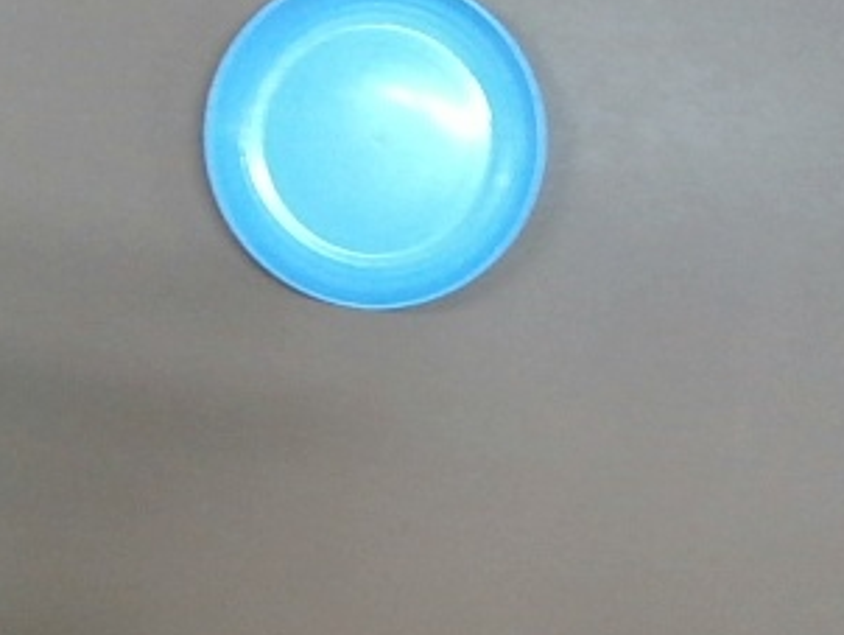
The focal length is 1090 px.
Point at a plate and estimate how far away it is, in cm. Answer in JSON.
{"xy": [373, 121], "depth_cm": 64.6}
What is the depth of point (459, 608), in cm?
69.9
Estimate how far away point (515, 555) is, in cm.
69.5
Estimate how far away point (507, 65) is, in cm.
63.7
